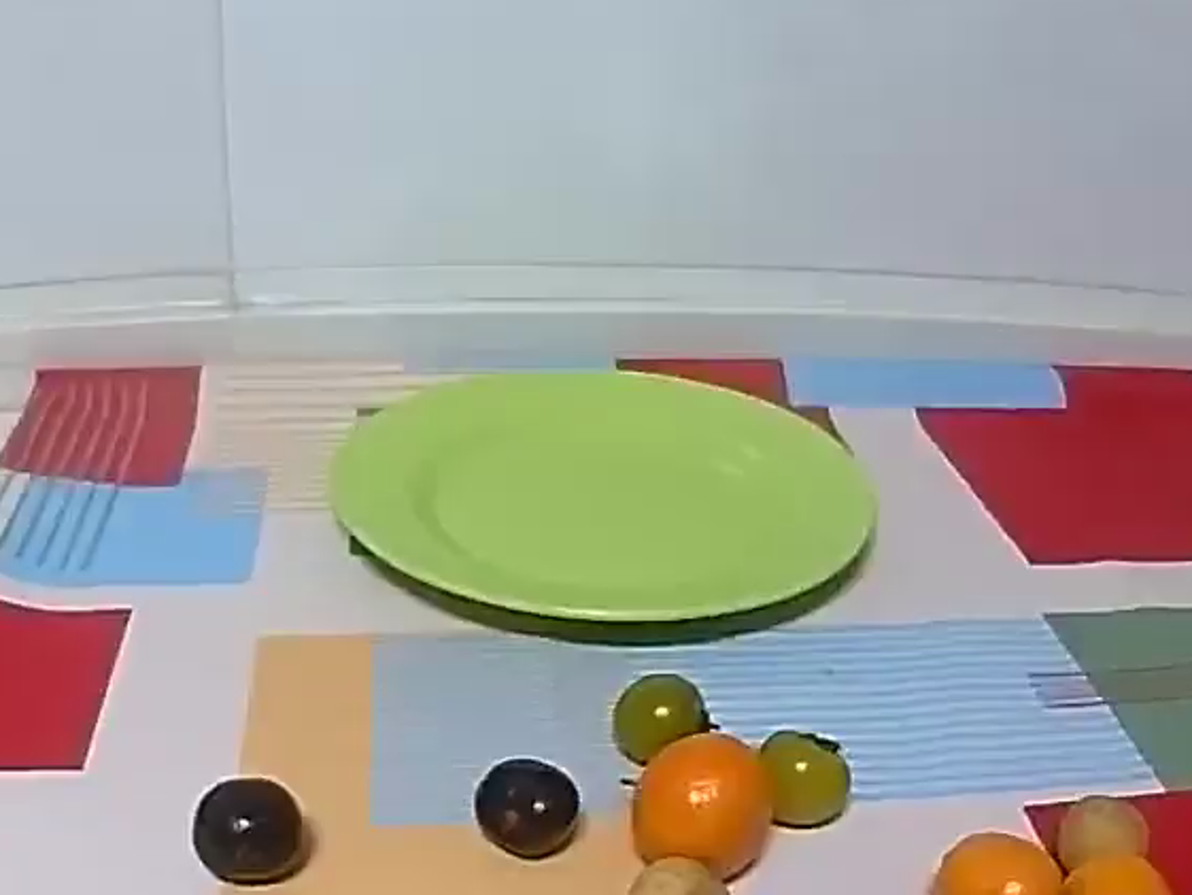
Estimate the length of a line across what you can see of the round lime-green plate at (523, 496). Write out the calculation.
Real size ≈ 21.7 cm
Edges: (332, 498), (874, 498)
Size in pixels = 874 - 332 = 542 px
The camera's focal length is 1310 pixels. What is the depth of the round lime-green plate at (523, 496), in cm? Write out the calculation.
Depth = focal length × real size / size in pixels = 1310 × 21.7 / 542 = 52.4 cm
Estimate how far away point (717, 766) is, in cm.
34.0
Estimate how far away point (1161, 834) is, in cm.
36.3
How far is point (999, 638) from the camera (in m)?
0.459
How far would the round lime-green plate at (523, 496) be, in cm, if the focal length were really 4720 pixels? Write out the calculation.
Depth = focal length × real size / size in pixels = 4720 × 21.7 / 542 = 189.0 cm
